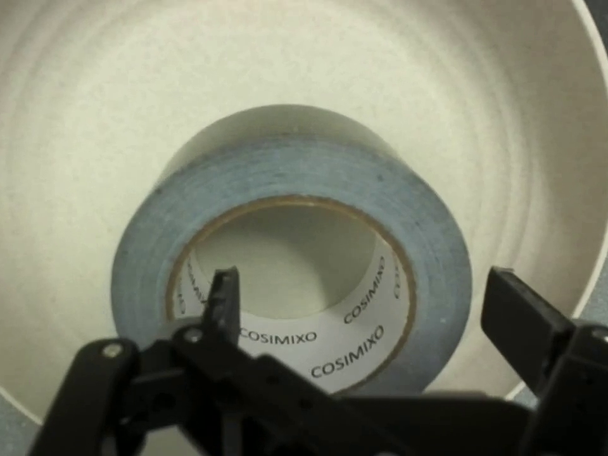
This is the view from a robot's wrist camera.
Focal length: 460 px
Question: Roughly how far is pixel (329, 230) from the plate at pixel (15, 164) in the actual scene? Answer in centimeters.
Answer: 13 cm

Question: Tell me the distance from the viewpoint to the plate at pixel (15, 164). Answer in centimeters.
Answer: 17 cm

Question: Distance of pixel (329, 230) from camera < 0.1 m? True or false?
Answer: False

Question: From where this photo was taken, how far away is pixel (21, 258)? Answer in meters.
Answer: 0.18 m

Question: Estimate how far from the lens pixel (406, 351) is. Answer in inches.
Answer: 6 in

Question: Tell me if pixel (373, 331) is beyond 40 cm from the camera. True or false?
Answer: False

